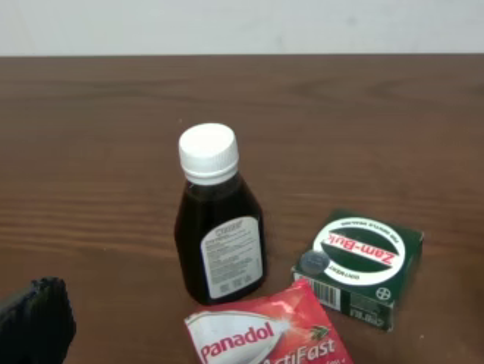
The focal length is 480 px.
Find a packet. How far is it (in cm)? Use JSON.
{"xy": [270, 348], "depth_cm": 22.7}
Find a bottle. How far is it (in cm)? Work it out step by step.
Pixel: (217, 226)
Opposite edges: (177, 216), (259, 210)
Span in pixels = √((259 - 177)² + (216 - 210)²) = 82 px
True span ≈ 4.6 cm
Distance = focal length · true span / span in pixels = 480 · 4.6 / 82 = 26.9 cm
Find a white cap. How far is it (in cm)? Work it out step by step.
Pixel: (209, 141)
Opposite edges: (209, 124), (209, 184)
Span in pixels = 184 - 124 = 60 px
True span ≈ 3.3 cm
Distance = focal length · true span / span in pixels = 480 · 3.3 / 60 = 26.4 cm
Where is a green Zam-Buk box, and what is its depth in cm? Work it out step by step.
Pixel: (358, 261)
Opposite edges: (311, 245), (408, 283)
Span in pixels = √((408 - 311)² + (283 - 245)²) = 104 px
True span ≈ 6.1 cm
Distance = focal length · true span / span in pixels = 480 · 6.1 / 104 = 28.2 cm
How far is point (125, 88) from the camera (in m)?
0.551
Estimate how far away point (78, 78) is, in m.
0.579
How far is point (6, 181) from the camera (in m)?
0.409
